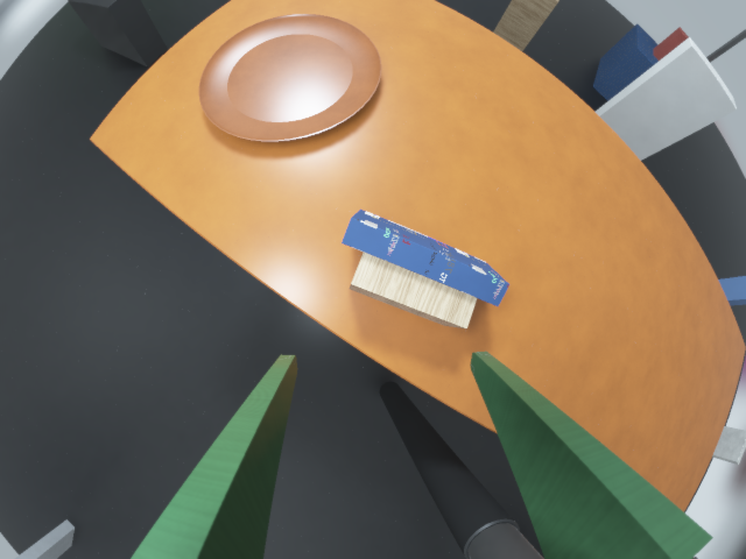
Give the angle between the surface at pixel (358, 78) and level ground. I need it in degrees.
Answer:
16
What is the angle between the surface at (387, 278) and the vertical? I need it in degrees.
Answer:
90
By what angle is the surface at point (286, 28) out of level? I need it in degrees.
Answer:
18
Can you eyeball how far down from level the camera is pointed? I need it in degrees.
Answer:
82
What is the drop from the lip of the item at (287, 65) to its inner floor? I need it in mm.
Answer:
15
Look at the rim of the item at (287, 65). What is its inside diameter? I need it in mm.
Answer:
256
